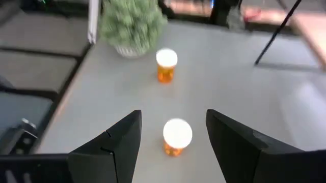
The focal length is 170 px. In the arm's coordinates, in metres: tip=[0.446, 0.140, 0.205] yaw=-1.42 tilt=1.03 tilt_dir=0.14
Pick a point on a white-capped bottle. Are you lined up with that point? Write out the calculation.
White-capped bottle: pixel (177, 137)
Going straight down, the gripper lands at: (166, 179)
Offset right in the picture ≈ 0.015 m
Offset up in the picture ≈ 0.048 m
Picture right, in the arm's axes = (cos(yaw), sin(yaw)) = (cos(-1.42), sin(-1.42)) = (0.150, -0.989)
Picture up, in the arm's axes = (-sin(yaw), cos(yaw)) = (0.989, 0.150)
Move = offset right × picture right + offset up × picture up = 0.015 × (0.150, -0.989) + 0.048 × (0.989, 0.150) = (0.050, -0.008) m
Target = tip + move = (0.446, 0.140) + (0.050, -0.008) = (0.496, 0.132) m
Distance to move = √(0.050² + (-0.008)²) = 0.051 m
Lined up (within 0.02 m)? 0.051 ≥ 0.02, so no
